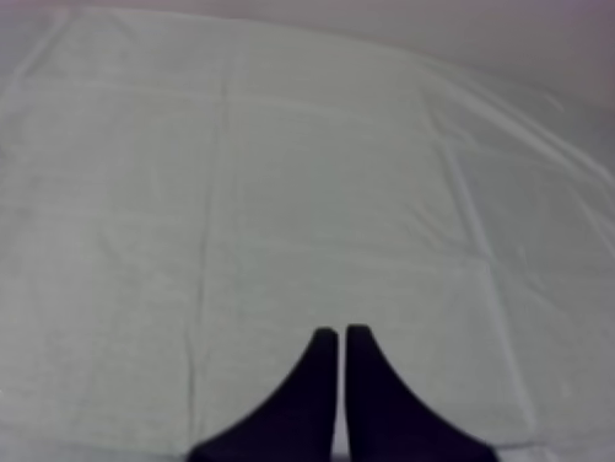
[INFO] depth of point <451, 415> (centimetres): 27.0
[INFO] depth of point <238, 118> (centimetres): 43.6
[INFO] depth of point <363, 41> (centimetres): 59.8
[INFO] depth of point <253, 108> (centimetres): 45.1
